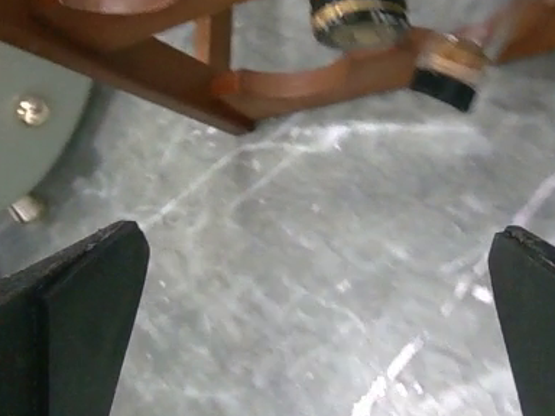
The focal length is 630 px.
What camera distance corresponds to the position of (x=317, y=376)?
32.9cm

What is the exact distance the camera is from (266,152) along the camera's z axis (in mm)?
376

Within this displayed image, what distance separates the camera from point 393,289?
31.1 cm

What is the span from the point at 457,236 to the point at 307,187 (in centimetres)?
9.4

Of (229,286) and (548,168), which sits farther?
(229,286)

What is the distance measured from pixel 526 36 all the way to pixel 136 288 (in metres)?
0.209

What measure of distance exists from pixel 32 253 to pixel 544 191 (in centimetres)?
38.3

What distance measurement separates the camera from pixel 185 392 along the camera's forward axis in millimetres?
381

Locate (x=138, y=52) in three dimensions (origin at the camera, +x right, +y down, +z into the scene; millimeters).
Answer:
(-69, -77, 315)

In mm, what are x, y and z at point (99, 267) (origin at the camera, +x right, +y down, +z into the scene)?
(-34, 11, 126)

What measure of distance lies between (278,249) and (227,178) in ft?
0.202

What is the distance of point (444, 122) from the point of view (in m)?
0.309

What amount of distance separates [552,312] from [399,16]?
0.098 metres

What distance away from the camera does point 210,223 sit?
39.4cm

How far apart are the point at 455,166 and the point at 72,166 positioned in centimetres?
30.8

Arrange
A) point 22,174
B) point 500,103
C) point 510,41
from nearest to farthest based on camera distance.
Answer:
point 510,41 < point 500,103 < point 22,174

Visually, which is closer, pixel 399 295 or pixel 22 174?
pixel 399 295

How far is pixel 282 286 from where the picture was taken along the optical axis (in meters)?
0.352

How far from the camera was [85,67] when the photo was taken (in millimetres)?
299

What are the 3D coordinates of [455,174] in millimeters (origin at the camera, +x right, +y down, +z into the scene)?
(88, -17, 300)

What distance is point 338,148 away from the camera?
1.132ft

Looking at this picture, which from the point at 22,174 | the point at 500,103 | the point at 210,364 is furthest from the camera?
the point at 22,174

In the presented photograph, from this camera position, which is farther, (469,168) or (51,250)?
(51,250)
